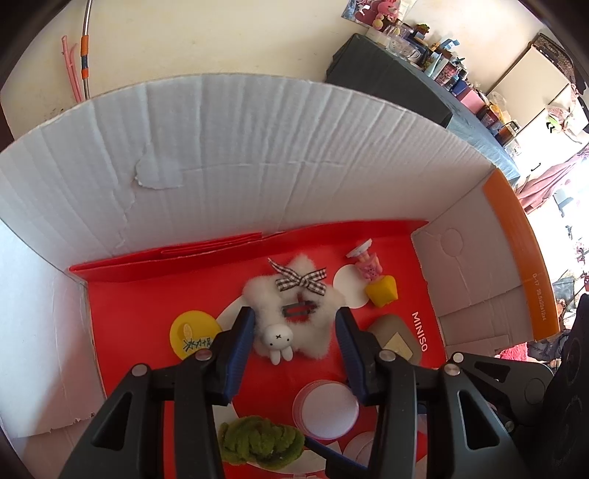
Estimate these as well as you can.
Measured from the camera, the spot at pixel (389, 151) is 87 millimetres away.
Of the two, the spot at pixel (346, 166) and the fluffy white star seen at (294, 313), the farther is the fluffy white star seen at (294, 313).
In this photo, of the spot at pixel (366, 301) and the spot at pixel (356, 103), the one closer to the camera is the spot at pixel (356, 103).
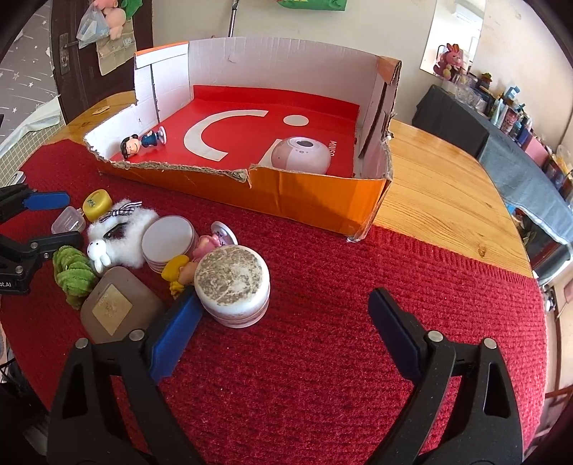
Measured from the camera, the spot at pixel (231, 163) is 188 millimetres away.
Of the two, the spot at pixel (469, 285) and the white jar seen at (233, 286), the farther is the spot at pixel (469, 285).
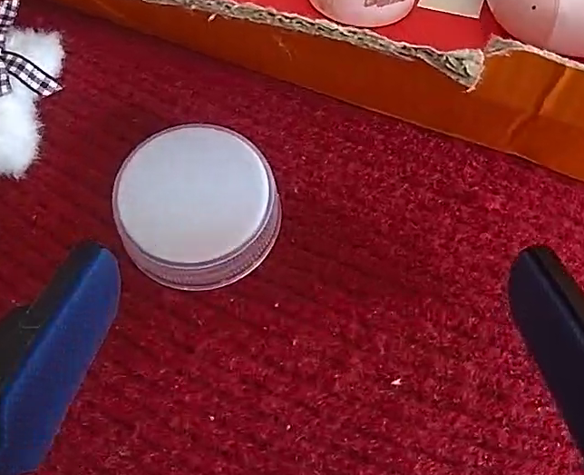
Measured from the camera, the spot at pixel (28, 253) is 131 millimetres away.
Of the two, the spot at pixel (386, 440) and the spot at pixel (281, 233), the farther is the spot at pixel (281, 233).
